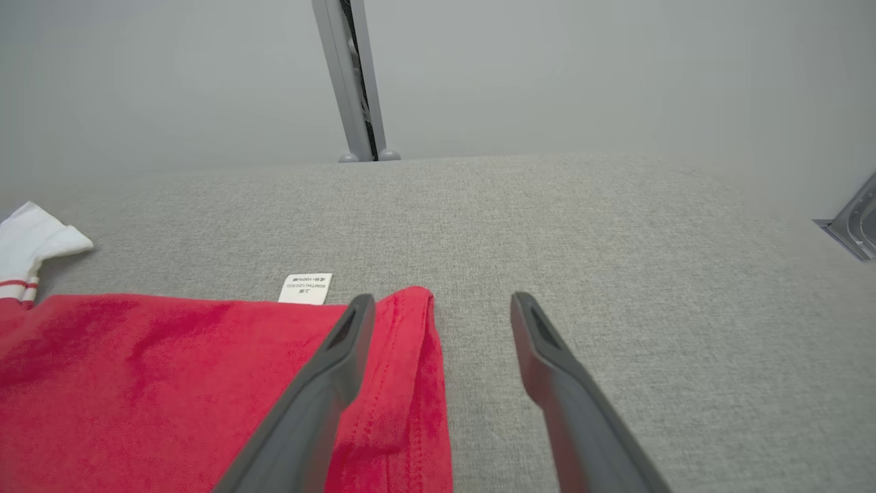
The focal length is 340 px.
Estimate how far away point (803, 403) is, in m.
0.142
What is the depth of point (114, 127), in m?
0.543
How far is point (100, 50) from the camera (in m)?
0.464
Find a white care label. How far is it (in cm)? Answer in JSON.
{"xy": [305, 286], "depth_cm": 19.0}
